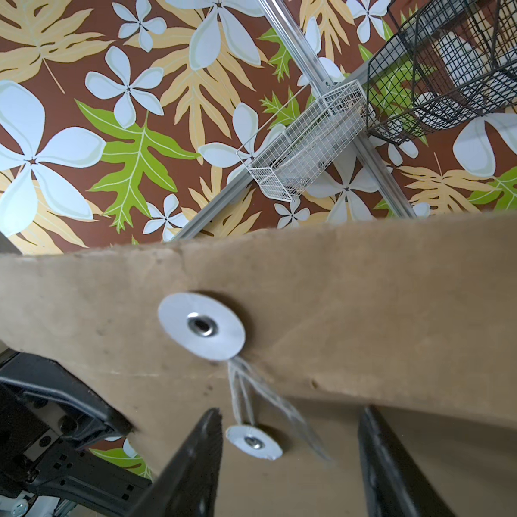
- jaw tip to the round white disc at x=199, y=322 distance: 4.4 cm
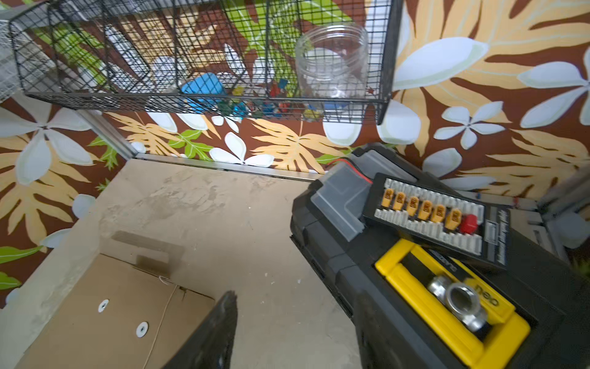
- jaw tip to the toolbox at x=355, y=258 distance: 17.2 cm
